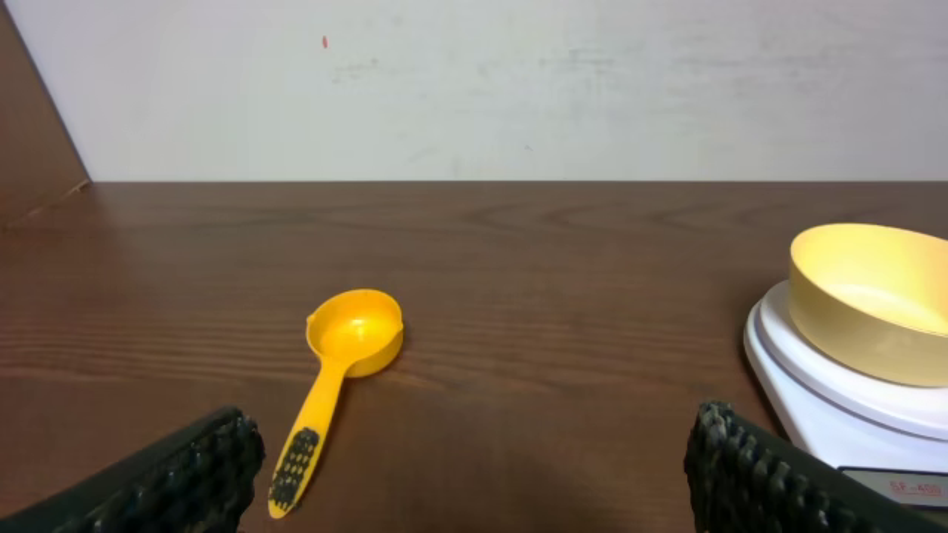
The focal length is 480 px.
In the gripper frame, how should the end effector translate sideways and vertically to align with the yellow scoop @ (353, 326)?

Left by 9.0 cm, down by 12.0 cm.

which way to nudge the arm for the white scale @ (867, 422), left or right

Right.

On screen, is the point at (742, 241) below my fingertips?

No.

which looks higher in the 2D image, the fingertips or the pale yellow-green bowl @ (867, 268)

The pale yellow-green bowl @ (867, 268).

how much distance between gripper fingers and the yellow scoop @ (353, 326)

Approx. 26.9 cm.

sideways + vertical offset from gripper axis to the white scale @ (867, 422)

Right by 21.0 cm, down by 11.5 cm.

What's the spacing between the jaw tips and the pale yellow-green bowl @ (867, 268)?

Approx. 34.5 cm.

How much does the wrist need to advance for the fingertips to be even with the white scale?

Approx. 12.3 cm.

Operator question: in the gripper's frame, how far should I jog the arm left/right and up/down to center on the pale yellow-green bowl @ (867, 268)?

Right by 26.1 cm, down by 6.9 cm.

